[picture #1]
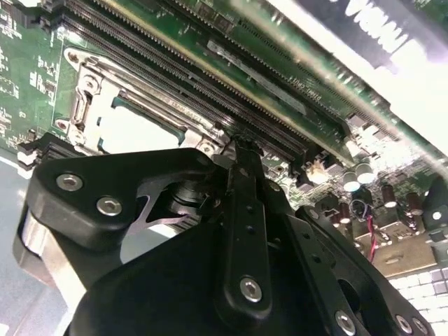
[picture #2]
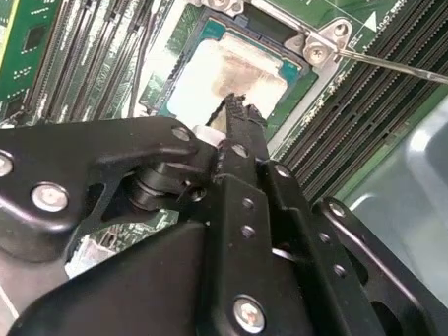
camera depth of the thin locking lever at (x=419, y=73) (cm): 12.0
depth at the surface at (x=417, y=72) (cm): 12.1
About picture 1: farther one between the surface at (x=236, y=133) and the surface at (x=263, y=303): surface at (x=236, y=133)
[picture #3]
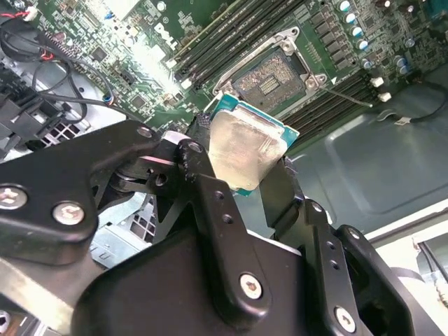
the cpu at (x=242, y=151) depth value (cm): 14.7
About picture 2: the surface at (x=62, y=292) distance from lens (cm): 5.8
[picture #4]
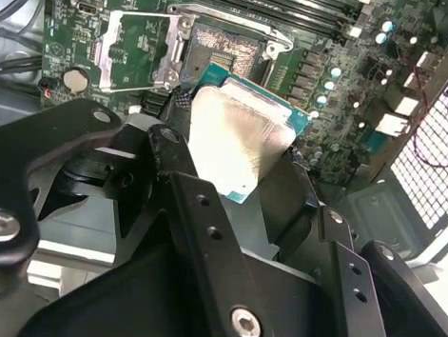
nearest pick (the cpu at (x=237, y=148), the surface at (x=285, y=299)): surface at (x=285, y=299)
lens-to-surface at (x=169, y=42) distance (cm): 28.8
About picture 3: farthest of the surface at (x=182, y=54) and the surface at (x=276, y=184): surface at (x=182, y=54)
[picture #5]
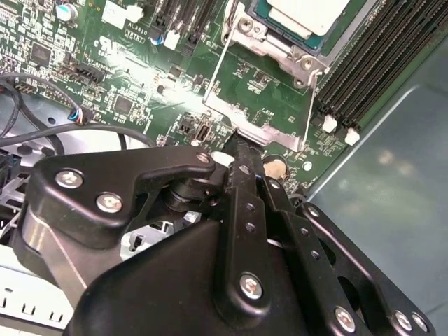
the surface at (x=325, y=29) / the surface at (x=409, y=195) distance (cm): 10.6
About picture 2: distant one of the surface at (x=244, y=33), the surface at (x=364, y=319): surface at (x=244, y=33)
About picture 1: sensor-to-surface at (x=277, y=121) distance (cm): 14.3
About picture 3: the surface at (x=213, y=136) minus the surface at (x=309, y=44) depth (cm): -12.2
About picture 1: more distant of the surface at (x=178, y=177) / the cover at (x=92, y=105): cover at (x=92, y=105)
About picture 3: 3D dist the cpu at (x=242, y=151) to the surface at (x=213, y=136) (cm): 1.7
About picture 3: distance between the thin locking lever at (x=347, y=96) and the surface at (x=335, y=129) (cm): 4.0
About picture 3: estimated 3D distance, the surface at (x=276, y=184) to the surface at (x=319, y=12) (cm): 18.7
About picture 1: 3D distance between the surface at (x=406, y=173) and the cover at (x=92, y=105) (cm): 17.5
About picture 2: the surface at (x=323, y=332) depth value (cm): 7.6
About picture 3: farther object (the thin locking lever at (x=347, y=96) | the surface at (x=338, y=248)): thin locking lever at (x=347, y=96)
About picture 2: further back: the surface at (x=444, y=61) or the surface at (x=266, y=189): surface at (x=444, y=61)
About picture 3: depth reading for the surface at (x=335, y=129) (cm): 31.6
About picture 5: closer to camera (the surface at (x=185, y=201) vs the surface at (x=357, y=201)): surface at (x=185, y=201)
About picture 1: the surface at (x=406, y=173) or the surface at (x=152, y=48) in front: surface at (x=152, y=48)
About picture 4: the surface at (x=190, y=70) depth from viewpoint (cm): 30.9
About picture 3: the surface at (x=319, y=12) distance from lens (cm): 24.5
